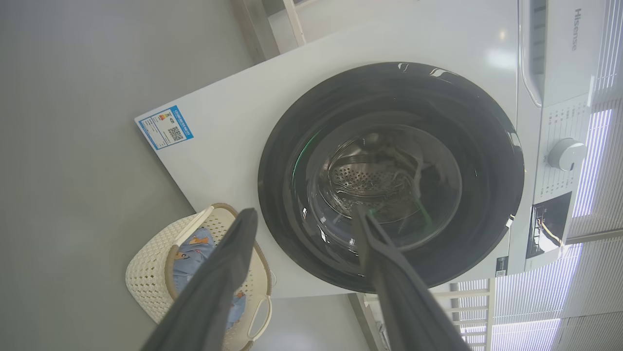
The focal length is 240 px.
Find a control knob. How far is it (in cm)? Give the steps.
Pixel: (565, 154)
Endpoints: (562, 170), (572, 139)
Apparent span = √((572 - 562)² + (170 - 139)²) = 33 px
True span ≈ 5.5 cm
Depth = focal length · true span / apparent span = 240 · 5.5 / 33 = 40.0 cm
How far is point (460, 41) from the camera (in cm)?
33.8
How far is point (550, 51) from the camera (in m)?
0.331
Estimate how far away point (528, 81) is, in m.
0.354
